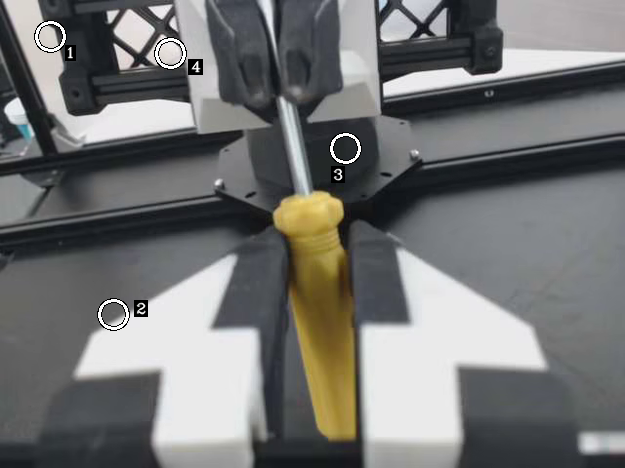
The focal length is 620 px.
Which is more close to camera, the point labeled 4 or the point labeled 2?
The point labeled 2.
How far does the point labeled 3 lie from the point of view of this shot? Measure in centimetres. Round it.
55cm.
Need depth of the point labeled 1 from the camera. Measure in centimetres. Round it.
71cm.
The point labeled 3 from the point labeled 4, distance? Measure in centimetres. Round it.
33cm.
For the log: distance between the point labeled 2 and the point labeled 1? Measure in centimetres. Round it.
40cm.
